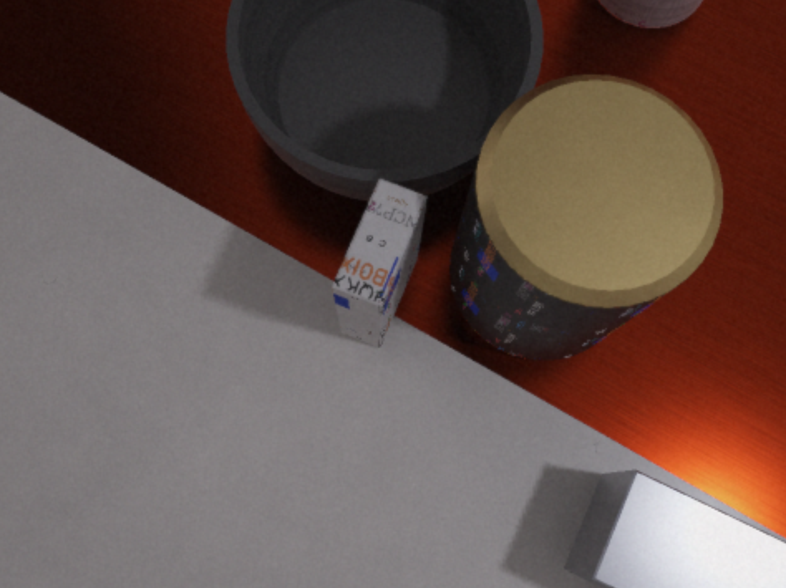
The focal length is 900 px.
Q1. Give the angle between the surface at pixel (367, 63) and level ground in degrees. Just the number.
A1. 0

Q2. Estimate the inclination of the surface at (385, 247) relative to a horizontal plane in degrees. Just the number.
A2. 0

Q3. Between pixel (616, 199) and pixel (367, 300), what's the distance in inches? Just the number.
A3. 3

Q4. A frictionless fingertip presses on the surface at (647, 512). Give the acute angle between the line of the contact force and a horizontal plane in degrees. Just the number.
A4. 90

